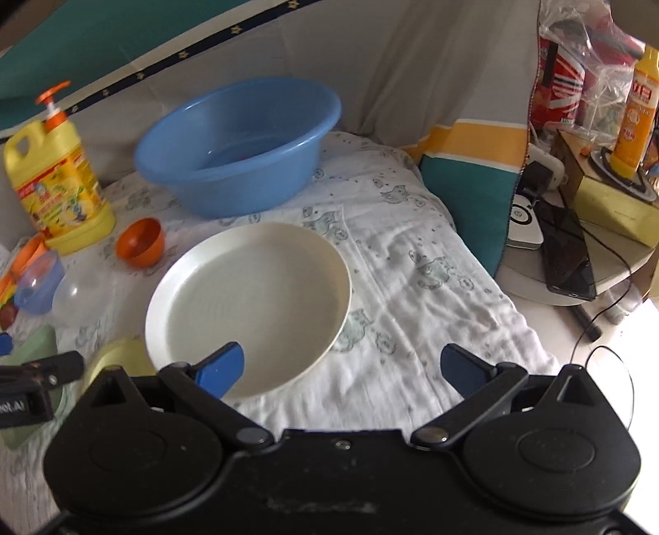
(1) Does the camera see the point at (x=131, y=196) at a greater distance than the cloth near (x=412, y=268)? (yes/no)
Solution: yes
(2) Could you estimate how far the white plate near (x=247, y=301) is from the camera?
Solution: 26.8 centimeters
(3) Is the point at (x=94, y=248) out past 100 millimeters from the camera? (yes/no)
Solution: yes
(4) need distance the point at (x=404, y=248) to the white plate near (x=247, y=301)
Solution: 15.8 centimeters
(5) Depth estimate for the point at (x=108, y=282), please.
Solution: 30.0 centimeters
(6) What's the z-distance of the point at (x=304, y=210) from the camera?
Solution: 34.8 centimeters
